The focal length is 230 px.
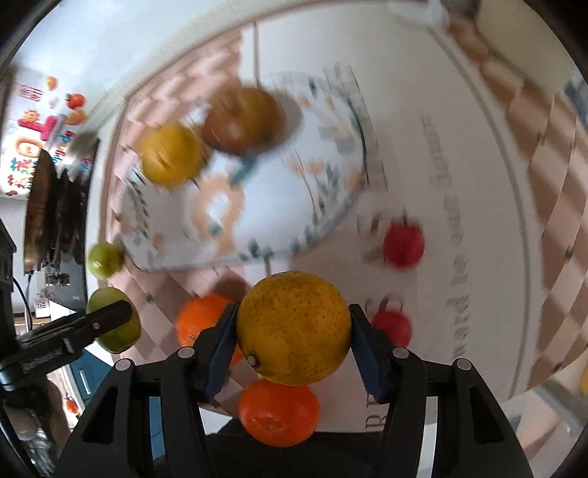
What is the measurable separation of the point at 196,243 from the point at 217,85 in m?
0.196

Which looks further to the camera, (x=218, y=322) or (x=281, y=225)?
(x=281, y=225)

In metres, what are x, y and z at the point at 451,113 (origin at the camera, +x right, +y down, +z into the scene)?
(0.136, -0.116, 0.131)

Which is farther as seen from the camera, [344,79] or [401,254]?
[344,79]

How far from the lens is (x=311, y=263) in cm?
16.7

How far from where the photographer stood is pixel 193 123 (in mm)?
219

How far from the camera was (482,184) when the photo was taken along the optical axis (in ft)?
0.405

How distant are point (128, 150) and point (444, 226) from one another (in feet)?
1.387

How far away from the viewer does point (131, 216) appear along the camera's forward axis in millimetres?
220

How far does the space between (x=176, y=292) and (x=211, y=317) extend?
0.295 ft

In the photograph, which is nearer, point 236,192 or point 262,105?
point 262,105

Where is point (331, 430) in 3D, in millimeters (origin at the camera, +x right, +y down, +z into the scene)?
(35, 160, 152)

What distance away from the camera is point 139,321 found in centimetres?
16.6

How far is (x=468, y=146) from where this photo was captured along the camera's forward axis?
0.127m

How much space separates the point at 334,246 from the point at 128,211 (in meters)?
0.240

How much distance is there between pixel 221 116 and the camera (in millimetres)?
125

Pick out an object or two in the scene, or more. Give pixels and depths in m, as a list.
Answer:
- yellow citrus fruit [294, 328]: 0.082 m

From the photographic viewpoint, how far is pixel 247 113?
0.400 feet
